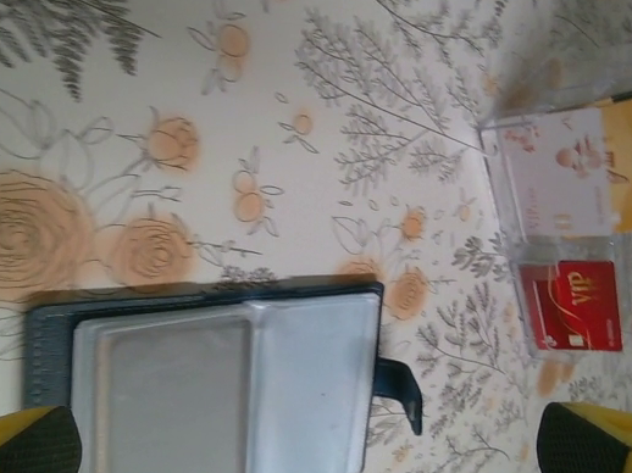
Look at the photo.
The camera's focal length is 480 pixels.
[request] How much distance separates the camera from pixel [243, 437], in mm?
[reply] ~185 millimetres.
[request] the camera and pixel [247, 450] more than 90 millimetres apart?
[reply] Yes.
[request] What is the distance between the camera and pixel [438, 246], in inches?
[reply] ~10.8 inches.
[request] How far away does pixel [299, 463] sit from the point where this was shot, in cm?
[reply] ~20.9 centimetres.
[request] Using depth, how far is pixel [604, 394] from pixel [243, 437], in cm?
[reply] ~47.5 centimetres.
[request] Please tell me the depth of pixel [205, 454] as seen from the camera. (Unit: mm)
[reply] ~174 millimetres.
